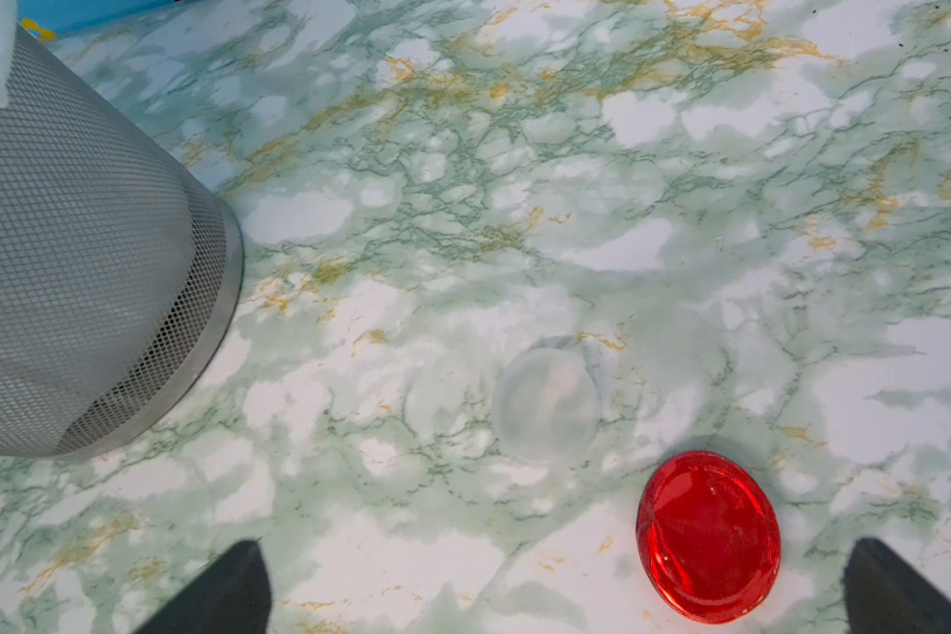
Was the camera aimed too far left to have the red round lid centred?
yes
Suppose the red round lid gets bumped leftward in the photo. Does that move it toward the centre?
yes
